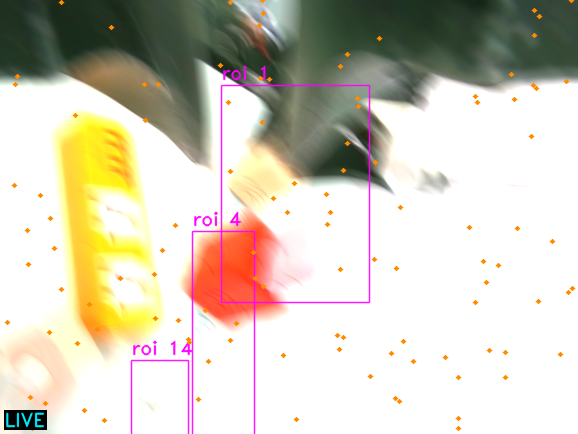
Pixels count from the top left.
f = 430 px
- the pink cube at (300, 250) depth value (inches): 12
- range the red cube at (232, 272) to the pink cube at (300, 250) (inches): 2
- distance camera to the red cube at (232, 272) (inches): 12
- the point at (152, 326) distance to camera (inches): 12
